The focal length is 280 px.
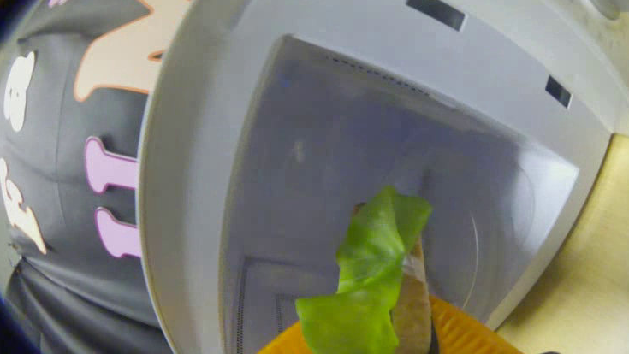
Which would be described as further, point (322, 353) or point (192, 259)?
point (192, 259)

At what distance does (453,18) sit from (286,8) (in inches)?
2.35

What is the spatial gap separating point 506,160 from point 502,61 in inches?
4.62

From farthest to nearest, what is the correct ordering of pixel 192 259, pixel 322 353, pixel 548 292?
pixel 548 292, pixel 192 259, pixel 322 353

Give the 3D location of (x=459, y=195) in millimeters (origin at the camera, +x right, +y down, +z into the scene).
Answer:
(120, 18, 204)

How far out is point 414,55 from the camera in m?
0.081

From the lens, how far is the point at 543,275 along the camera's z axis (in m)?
0.148

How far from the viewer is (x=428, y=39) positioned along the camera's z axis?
0.258ft

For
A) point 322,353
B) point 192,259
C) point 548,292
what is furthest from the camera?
point 548,292

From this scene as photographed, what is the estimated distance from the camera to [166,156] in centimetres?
8.0

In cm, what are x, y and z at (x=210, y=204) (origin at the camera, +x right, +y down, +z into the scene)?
(-3.6, 1.0, 8.9)

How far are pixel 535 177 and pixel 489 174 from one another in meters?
0.041

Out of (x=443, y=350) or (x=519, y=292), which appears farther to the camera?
(x=519, y=292)

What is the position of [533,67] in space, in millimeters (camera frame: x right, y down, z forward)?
(94, -59, 85)

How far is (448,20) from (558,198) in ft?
0.476

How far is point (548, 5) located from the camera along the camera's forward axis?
0.167 feet

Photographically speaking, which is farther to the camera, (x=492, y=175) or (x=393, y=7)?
(x=492, y=175)

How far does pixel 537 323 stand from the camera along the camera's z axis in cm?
13.5

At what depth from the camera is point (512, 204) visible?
0.158 m

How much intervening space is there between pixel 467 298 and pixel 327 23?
0.710 feet

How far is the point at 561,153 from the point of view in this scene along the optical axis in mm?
110

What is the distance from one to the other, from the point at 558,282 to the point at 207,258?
237mm

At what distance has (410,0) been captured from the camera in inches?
2.80
